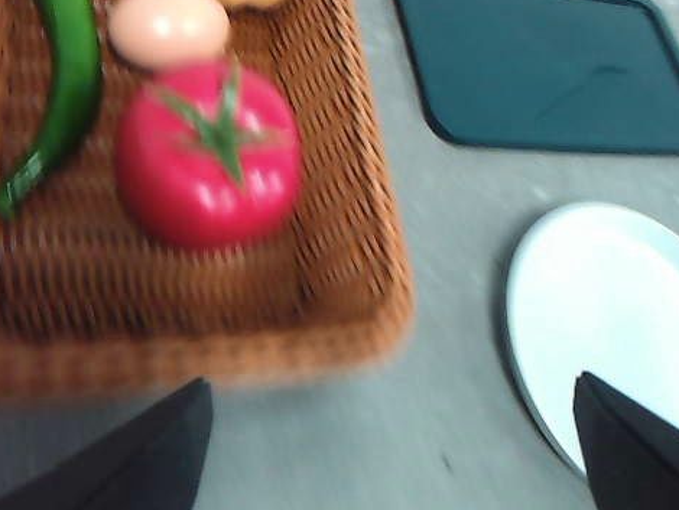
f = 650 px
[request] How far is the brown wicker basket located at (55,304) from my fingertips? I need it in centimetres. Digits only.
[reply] 22
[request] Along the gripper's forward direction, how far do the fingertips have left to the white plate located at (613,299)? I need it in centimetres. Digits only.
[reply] 27
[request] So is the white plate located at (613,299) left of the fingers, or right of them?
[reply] right
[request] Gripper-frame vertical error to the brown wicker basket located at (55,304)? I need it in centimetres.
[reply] 6 down
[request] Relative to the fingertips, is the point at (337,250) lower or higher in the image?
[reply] higher
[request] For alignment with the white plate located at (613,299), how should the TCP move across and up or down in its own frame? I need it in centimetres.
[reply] 14 right / 11 down
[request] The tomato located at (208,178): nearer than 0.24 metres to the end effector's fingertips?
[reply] yep
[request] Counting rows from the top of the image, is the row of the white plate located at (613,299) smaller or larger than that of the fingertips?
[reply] smaller
